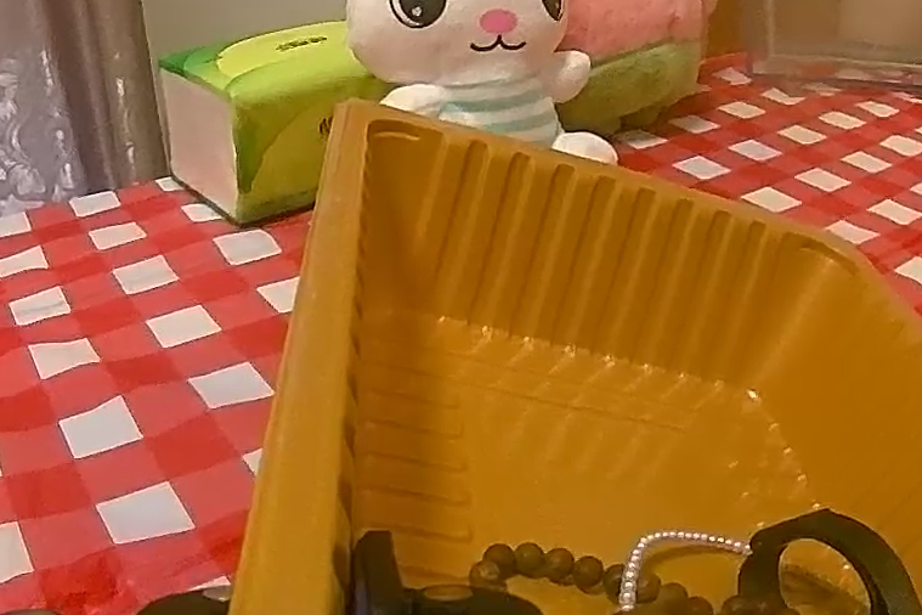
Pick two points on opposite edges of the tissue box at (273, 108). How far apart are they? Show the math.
Physical size ≈ 9.9 cm
Opposite edges: (258, 36), (295, 210)
Size in the image = √((295 - 258)² + (210 - 36)²) = 178 px
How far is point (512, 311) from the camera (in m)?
0.322
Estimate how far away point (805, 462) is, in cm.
28.7
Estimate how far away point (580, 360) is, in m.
0.320
